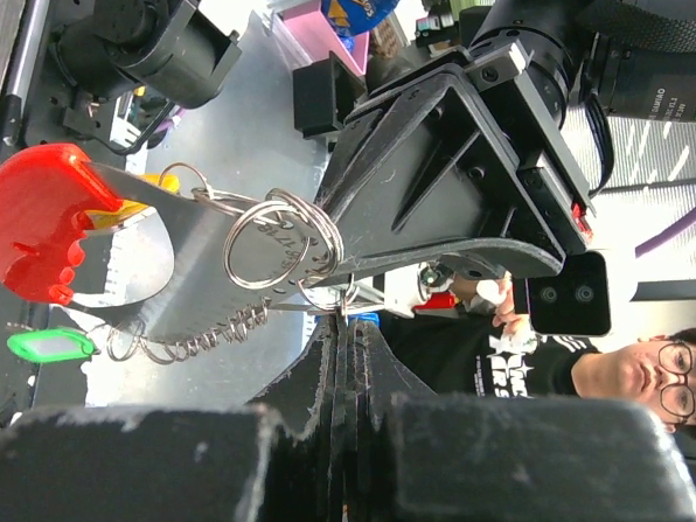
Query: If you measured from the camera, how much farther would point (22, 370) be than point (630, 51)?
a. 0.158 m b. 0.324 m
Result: a
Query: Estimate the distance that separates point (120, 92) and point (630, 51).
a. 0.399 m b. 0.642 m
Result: a
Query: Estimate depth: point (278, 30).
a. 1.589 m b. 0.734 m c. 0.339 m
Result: b
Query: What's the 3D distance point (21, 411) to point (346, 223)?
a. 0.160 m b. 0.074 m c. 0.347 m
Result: c
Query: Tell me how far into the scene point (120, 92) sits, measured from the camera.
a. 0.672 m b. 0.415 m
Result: b
